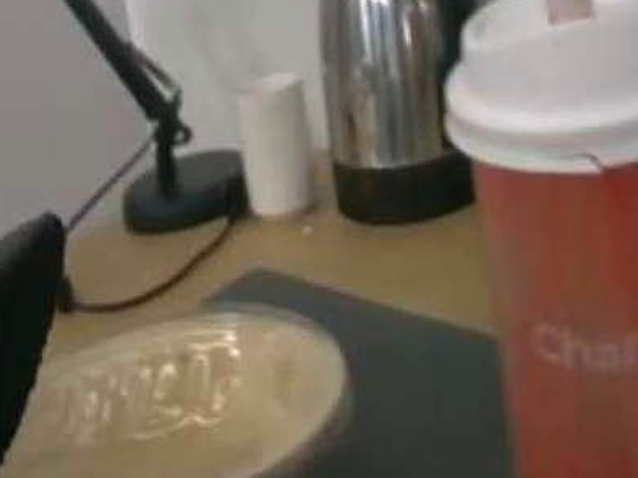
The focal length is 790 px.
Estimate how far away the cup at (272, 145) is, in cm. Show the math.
Real span ≈ 6.6 cm
Opposite edges: (242, 149), (309, 141)
Apparent span = √((309 - 242)² + (149 - 141)²) = 67 px
Distance from the camera = focal length × real span / apparent span = 790 × 6.6 / 67 = 77.8 cm
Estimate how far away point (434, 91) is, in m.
0.688
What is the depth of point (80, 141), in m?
1.238
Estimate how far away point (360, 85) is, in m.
0.696
